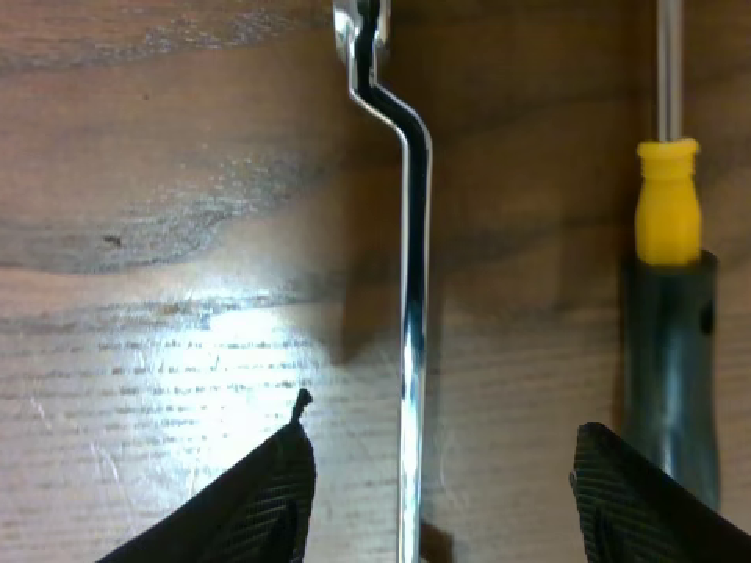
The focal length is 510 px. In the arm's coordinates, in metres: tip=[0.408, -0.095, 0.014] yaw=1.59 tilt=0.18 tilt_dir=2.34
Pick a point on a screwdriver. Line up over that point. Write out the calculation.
Screwdriver: at (670, 274)
Going straight down, the gripper lands at: (426, 392)
Offset right in the picture: about 0.047 m
Offset up in the picture: about 0.033 m
Picture right, in the arm's axes = (cos(yaw), sin(yaw)) = (cos(1.59), sin(1.59)) = (-0.019, 1.000)
Picture up, in the arm's axes = (-sin(yaw), cos(yaw)) = (-1.000, -0.019)
Move = offset right * picture right + offset up * picture up = 0.047 * (-0.019, 1.000) + 0.033 * (-1.000, -0.019) = (-0.034, 0.046) m
Goal = tip + move = (0.408, -0.095) + (-0.034, 0.046) = (0.374, -0.049) m
Length of the move = sqrt((-0.034)^2 + 0.046^2) = 0.057 m
Lined up already (within 0.02 m)? 0.057 >= 0.02, so no
